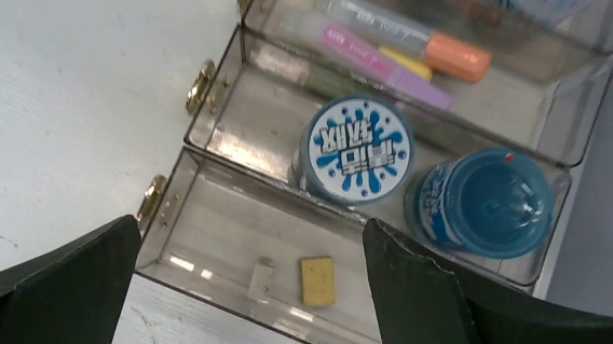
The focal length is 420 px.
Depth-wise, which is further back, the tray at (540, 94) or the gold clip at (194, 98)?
Between the tray at (540, 94) and the gold clip at (194, 98), the one lying at greater depth is the tray.
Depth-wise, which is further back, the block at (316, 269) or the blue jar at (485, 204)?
Between the block at (316, 269) and the blue jar at (485, 204), the one lying at greater depth is the block.
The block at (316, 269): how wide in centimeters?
The true width of the block at (316, 269) is 2.1 cm.
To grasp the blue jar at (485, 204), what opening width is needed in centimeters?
The true width of the blue jar at (485, 204) is 6.1 cm.
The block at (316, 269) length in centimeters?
The longest side of the block at (316, 269) is approximately 3.3 cm.
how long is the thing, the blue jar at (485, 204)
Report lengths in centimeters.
Physically, the blue jar at (485, 204) is about 8.7 cm in length.
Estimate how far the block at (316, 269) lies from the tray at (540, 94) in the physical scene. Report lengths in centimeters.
The tray at (540, 94) and the block at (316, 269) are 21.9 cm apart.
